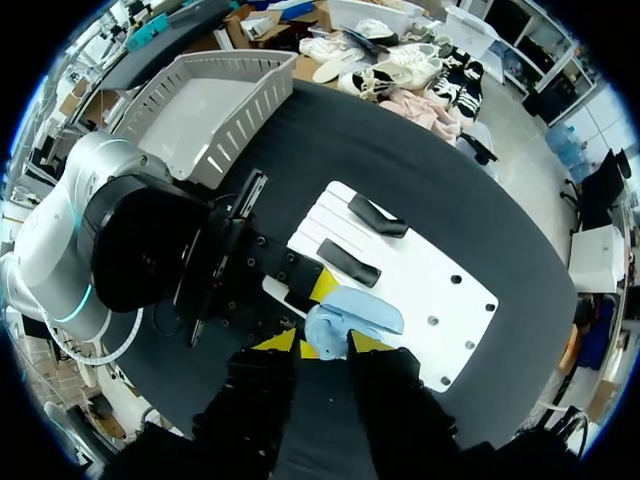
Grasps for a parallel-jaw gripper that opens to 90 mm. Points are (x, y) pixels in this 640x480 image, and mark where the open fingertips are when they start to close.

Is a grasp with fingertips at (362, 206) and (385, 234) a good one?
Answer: No

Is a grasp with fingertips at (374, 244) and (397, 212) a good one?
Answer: Yes

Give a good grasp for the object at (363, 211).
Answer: [[364, 235], [383, 207]]

